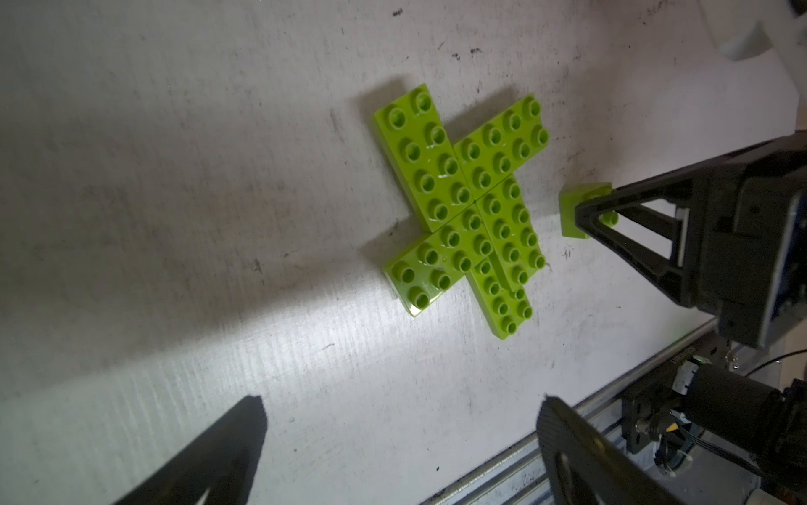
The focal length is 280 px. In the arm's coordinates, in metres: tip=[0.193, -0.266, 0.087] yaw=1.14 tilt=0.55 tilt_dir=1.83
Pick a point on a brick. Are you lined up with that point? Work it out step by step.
Brick: pixel (572, 210)
Going straight down, the gripper lands at: (346, 331)
Gap right in the picture ≈ 0.161 m
Gap up in the picture ≈ 0.064 m
Picture right, in the arm's axes = (cos(yaw), sin(yaw)) = (cos(1.14), sin(1.14)) = (0.418, 0.909)
Picture up, in the arm's axes = (-sin(yaw), cos(yaw)) = (-0.909, 0.418)
Move = gap right * picture right + gap up * picture up = 0.161 * (0.418, 0.909) + 0.064 * (-0.909, 0.418) = (0.009, 0.173) m
Goal = tip + move = (0.193, -0.266) + (0.009, 0.173) = (0.202, -0.093) m
Distance to move = sqrt(0.009^2 + 0.173^2) = 0.173 m
Lined up (within 0.02 m)? 0.173 >= 0.02, so no
